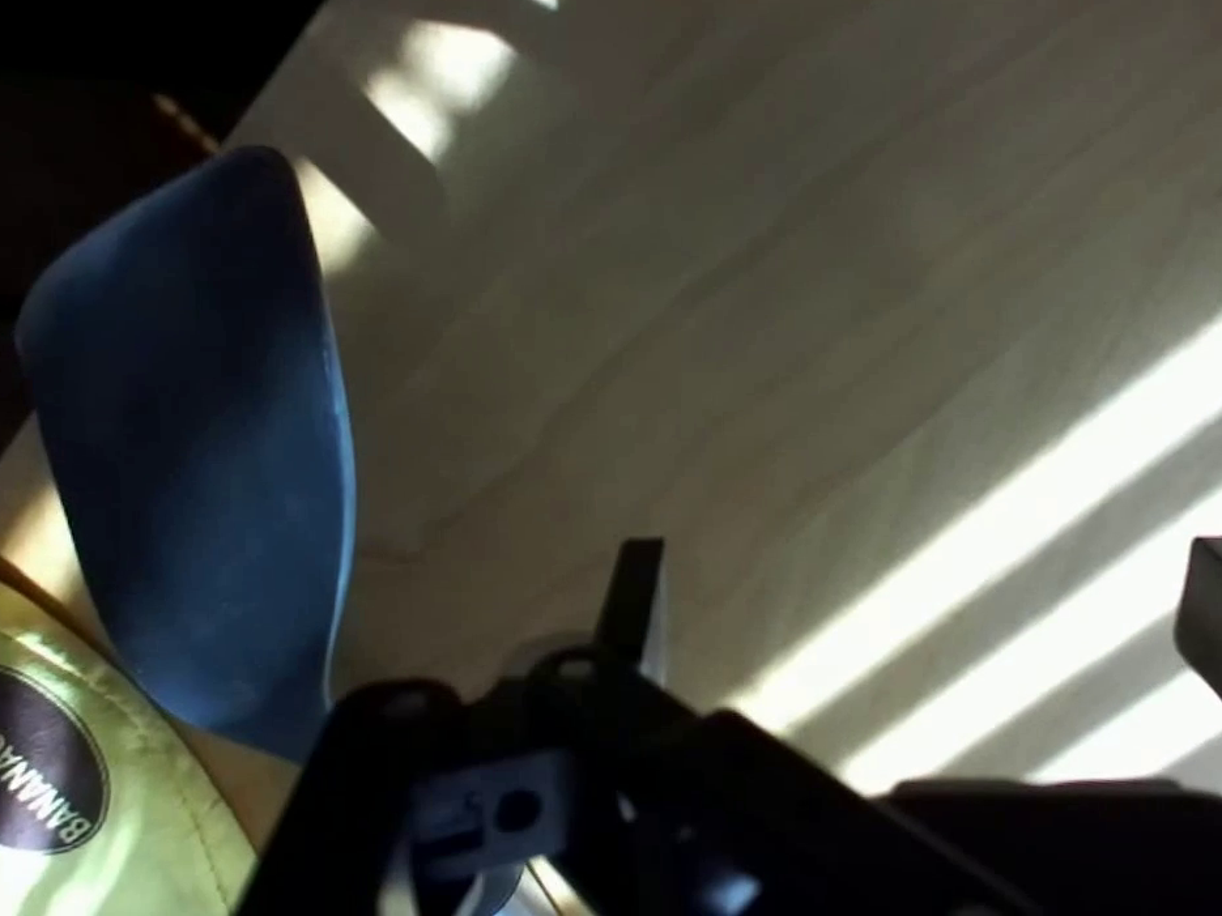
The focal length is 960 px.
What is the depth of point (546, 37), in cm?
18.7
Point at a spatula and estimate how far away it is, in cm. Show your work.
Position in the image: (194, 433)
Endpoints: (139, 199), (263, 753)
Size in pixels = √((263 − 139)² + (753 − 199)²) = 568 px
Real size ≈ 12.3 cm
Depth = focal length × real size ÷ size in pixels = 960 × 12.3 ÷ 568 = 20.8 cm
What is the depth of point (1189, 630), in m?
0.158
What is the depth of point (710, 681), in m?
0.229
